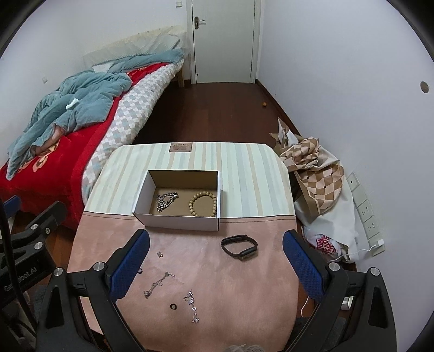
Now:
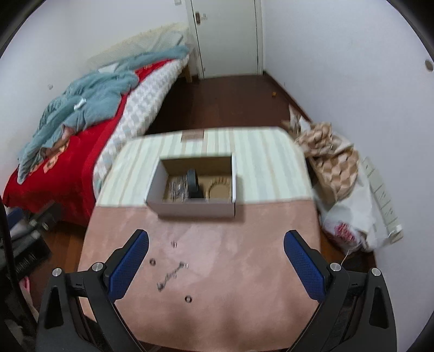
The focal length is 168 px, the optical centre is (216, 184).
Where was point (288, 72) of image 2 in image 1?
[280, 83]
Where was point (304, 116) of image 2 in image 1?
[292, 130]
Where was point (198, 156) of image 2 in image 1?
[185, 169]
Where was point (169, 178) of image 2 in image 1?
[157, 189]
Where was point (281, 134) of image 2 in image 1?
[268, 150]
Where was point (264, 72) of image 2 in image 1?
[256, 81]
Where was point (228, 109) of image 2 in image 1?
[218, 117]
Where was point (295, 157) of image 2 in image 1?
[280, 175]
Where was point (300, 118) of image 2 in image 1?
[288, 131]
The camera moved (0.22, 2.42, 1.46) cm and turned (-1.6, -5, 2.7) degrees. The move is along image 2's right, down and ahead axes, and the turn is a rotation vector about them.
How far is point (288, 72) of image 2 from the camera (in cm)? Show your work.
Same point in image 1: (280, 83)
Lens distortion: too large to triangulate
Depth ≈ 131.7 cm
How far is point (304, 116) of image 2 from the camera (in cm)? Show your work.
Same point in image 1: (292, 130)
Lens distortion: too large to triangulate
Depth ≈ 124.7 cm
